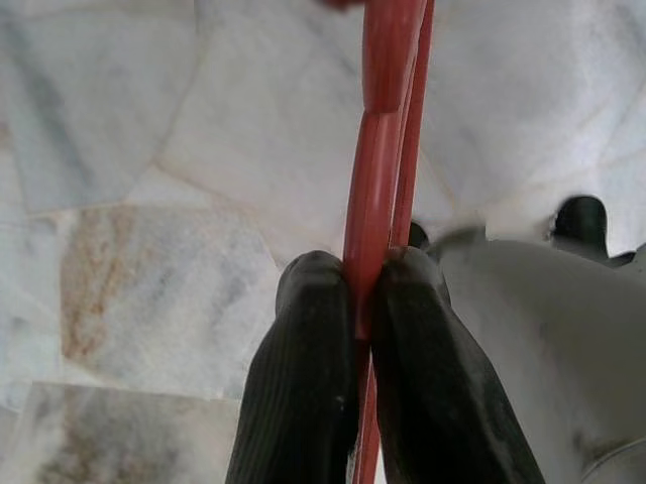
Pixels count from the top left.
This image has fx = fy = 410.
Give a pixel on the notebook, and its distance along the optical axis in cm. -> not in frame
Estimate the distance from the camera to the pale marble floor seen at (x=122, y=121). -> approx. 66 cm
